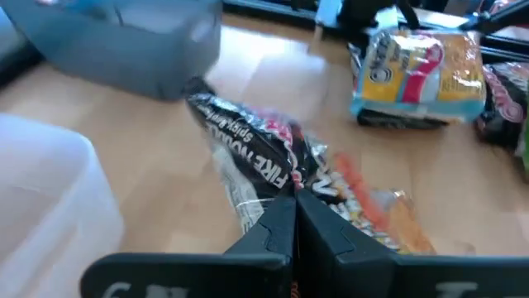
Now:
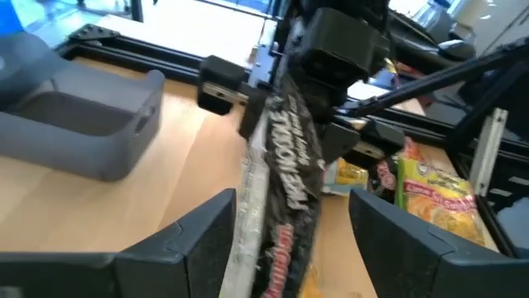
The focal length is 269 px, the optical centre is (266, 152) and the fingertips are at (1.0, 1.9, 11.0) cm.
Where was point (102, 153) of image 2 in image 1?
[162, 52]
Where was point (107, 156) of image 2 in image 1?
[165, 56]
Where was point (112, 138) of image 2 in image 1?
[171, 33]
